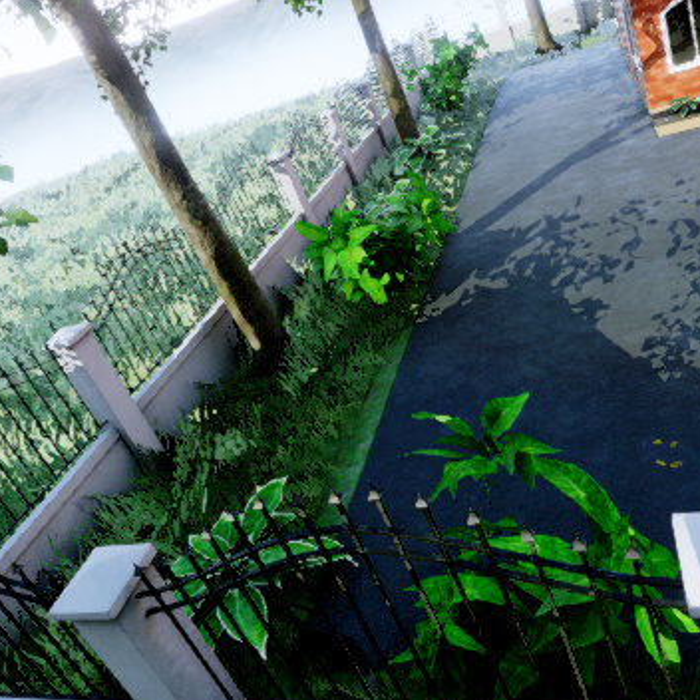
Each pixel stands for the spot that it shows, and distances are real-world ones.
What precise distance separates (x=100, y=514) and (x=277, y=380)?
2878 millimetres

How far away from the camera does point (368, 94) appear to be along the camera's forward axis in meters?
18.0

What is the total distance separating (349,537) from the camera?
23.3 ft

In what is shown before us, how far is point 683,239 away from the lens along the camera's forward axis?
9.26 meters

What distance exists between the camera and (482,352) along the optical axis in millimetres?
8895

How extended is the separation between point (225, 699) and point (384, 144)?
657 inches

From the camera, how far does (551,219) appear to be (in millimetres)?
11539

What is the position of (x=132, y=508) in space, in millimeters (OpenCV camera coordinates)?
(-2700, 1888, 8637)

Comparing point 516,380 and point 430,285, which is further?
point 430,285

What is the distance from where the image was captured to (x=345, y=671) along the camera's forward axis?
5897mm

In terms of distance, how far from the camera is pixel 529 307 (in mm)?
9375

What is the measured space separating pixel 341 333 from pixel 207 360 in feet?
7.45

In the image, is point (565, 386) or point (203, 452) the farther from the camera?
point (203, 452)

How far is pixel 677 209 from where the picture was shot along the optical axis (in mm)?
10063

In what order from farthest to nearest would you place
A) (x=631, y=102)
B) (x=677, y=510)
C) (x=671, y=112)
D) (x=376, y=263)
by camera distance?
(x=631, y=102) → (x=671, y=112) → (x=376, y=263) → (x=677, y=510)

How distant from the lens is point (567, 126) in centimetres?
1579

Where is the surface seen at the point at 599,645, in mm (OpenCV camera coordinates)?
(1609, 1838, 4297)

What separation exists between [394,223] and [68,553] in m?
5.83

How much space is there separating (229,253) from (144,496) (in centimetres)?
346

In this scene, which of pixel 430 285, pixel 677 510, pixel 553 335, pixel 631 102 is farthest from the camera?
pixel 631 102

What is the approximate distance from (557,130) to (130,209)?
17790 mm

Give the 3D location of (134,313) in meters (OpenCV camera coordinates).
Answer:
(-4.63, -0.92, 14.19)

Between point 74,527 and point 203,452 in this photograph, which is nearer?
point 74,527
